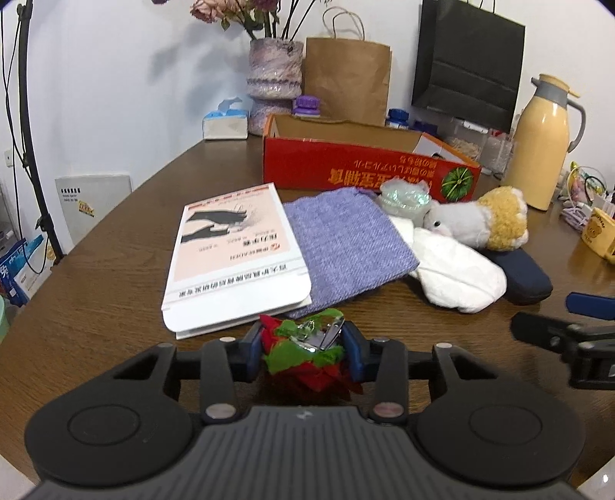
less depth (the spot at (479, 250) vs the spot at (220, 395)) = The spot at (220, 395).
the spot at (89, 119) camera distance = 67.4 centimetres.
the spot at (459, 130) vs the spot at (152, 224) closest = The spot at (152, 224).
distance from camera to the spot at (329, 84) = 58.5 centimetres.
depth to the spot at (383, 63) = 54.8 centimetres.
